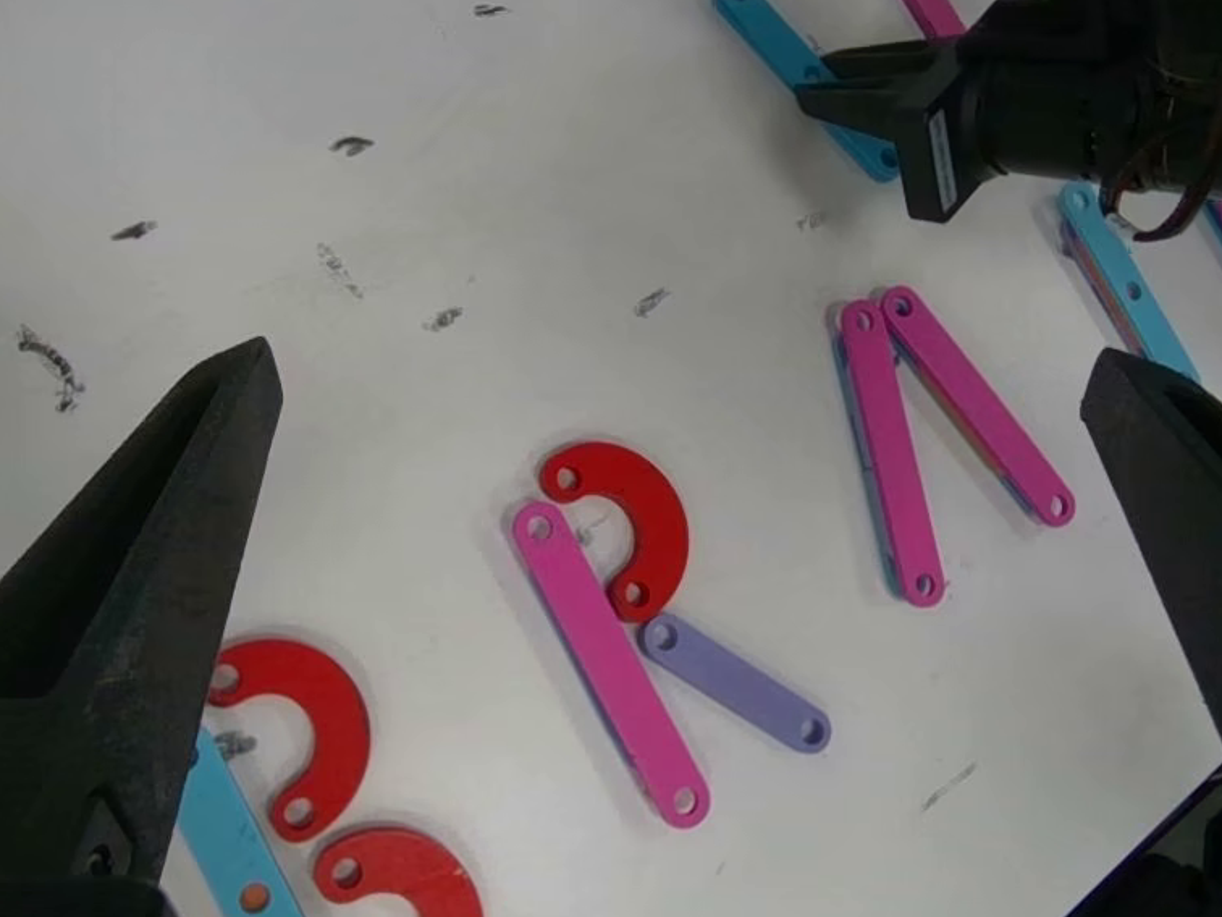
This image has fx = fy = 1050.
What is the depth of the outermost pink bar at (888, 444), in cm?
44.1
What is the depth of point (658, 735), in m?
0.379
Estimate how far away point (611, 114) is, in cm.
44.1
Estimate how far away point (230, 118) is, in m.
0.390
